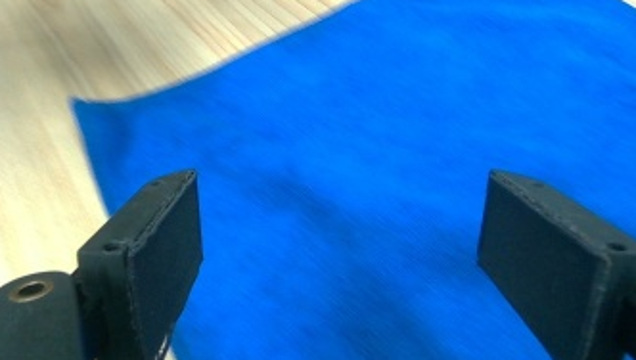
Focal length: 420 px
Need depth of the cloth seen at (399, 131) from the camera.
7.7 in
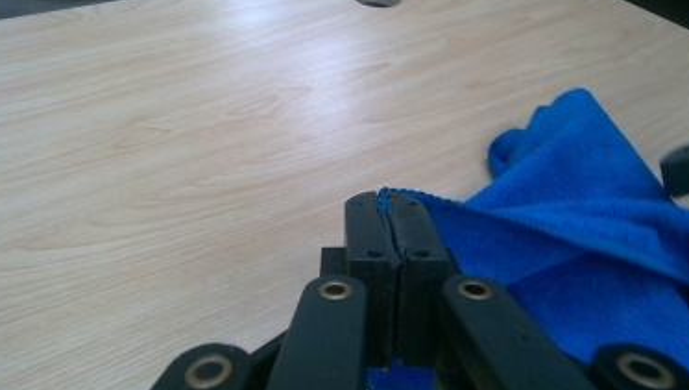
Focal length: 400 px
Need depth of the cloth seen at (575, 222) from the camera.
6.2 in
